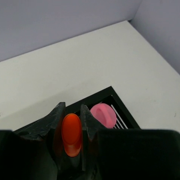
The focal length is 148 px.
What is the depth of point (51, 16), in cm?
37.5
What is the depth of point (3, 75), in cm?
38.5
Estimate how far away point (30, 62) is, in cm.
41.4
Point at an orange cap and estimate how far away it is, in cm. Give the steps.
Position in the image: (71, 135)
Edge pixels: (70, 113), (72, 156)
Span in the image = √((72 − 70)² + (156 − 113)²) = 43 px
Real span ≈ 3.3 cm
Distance = focal length × real span / span in the image = 148 × 3.3 / 43 = 11.4 cm
